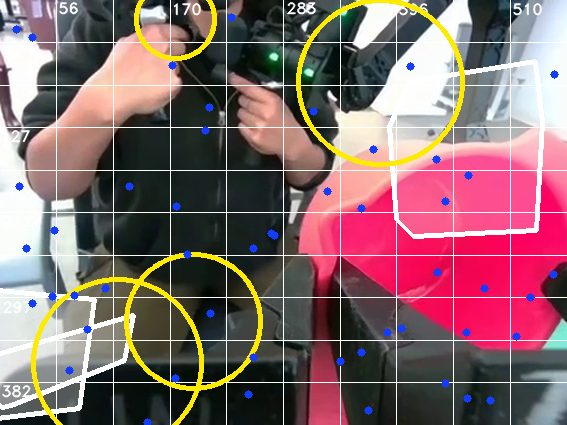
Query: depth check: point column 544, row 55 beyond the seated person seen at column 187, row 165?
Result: Yes.
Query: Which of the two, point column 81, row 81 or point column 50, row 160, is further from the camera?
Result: Point column 81, row 81.
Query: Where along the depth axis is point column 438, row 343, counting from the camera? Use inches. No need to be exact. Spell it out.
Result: Two inches.
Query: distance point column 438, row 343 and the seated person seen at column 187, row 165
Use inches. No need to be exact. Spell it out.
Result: Twenty-five inches.
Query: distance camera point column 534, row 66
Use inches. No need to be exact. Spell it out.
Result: One hundred fifty-three inches.
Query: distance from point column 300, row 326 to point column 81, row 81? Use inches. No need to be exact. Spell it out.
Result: Twenty-five inches.
